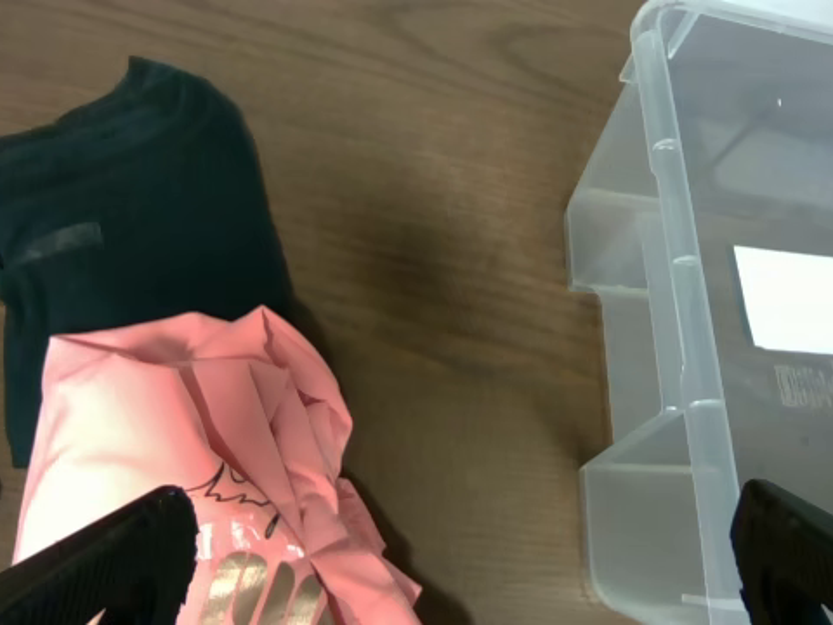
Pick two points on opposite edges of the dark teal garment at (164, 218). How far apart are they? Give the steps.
True size ≈ 13.3 cm
Edges: (4, 300), (259, 171)
Size in the image = √((259 - 4)² + (300 - 171)²) = 286 px
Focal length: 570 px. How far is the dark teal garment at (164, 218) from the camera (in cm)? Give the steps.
Distance from the camera = focal length · true size / size in the image = 570 · 13.3 / 286 = 26.5 cm
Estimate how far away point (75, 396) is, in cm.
20.0
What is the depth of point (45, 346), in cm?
23.6
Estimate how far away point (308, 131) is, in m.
0.344
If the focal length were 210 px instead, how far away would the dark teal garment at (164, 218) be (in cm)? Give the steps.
Distance from the camera = focal length · true size / size in the image = 210 · 13.3 / 286 = 9.8 cm
